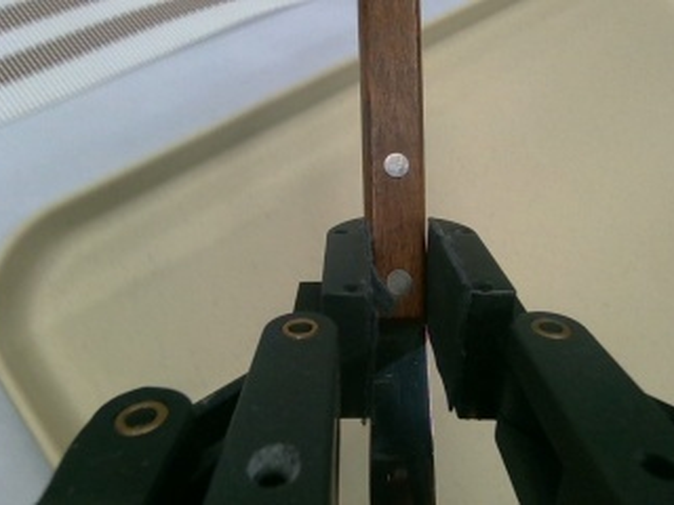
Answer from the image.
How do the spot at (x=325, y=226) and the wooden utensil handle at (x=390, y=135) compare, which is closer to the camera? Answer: the wooden utensil handle at (x=390, y=135)
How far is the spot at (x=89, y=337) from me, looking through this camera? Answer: 0.135 meters
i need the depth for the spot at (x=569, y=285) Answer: 0.176 meters
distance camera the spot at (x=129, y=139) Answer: 0.164 meters
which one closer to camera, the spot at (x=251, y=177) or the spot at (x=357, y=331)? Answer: the spot at (x=357, y=331)
